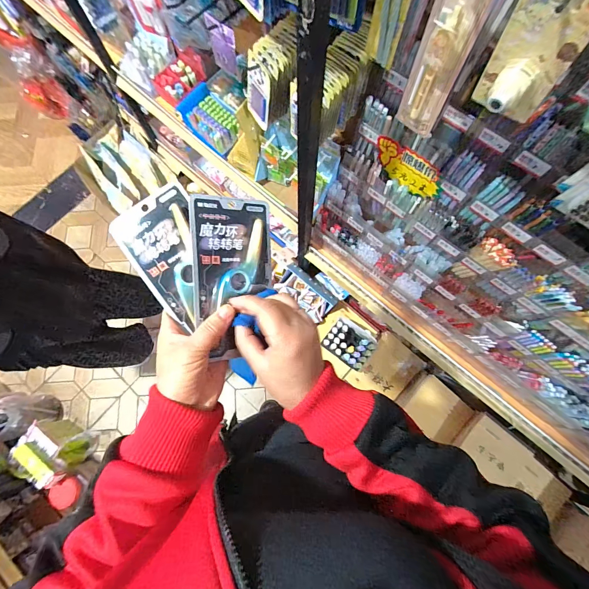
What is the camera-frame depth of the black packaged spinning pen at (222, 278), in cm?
32.9
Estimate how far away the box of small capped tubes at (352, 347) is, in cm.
107.8
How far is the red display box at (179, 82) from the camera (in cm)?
95.3
